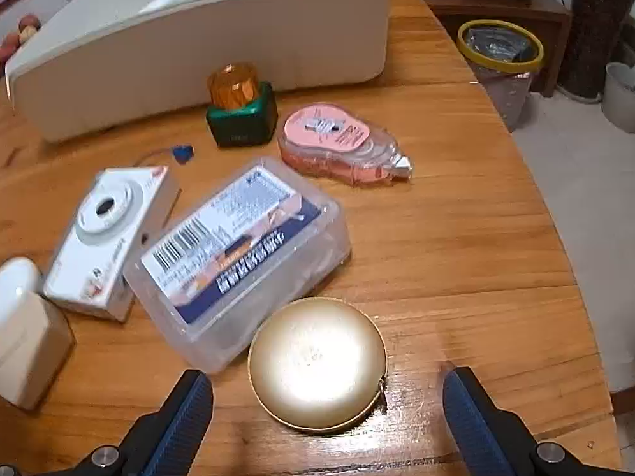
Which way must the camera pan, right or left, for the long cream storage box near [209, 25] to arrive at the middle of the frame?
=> left
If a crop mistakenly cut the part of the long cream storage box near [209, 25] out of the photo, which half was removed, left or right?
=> left
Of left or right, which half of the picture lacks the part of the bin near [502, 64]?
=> left
